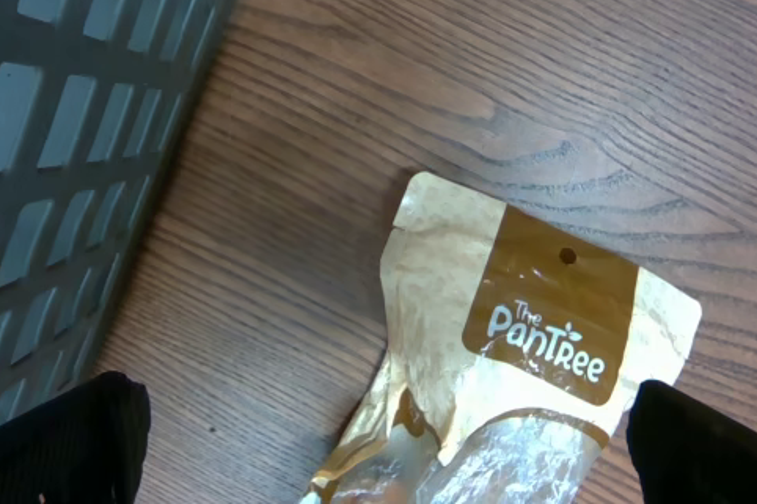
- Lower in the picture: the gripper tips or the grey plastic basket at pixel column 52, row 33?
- The gripper tips are lower in the picture.
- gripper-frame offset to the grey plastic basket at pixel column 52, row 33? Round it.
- I'd say 7 cm to the left, 6 cm up and 5 cm forward.
